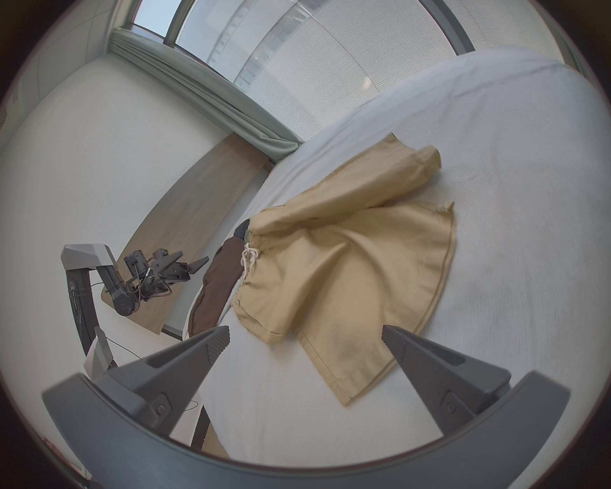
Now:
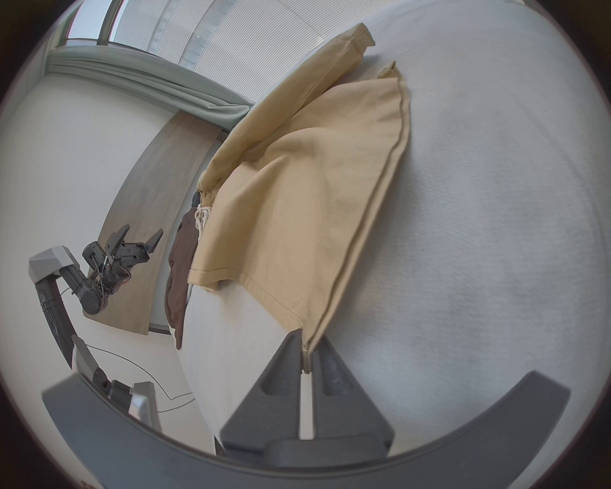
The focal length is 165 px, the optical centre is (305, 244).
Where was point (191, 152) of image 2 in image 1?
[238, 175]
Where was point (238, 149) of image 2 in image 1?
[299, 219]
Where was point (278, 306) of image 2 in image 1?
[329, 374]
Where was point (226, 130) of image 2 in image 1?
[273, 161]
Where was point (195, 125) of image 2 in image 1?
[245, 150]
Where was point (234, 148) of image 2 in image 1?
[296, 218]
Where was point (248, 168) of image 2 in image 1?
[309, 242]
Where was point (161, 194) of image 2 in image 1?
[203, 210]
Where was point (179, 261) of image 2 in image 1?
[215, 285]
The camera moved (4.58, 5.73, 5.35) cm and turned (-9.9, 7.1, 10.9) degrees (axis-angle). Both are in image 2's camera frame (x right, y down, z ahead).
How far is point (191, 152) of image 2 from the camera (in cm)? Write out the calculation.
Match in image 1: (238, 175)
Lens distortion: too large to triangulate
Estimated depth: about 90.3 cm
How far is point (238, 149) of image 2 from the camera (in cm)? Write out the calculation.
Match in image 1: (299, 219)
Lens distortion: too large to triangulate
Estimated depth: about 21.6 cm
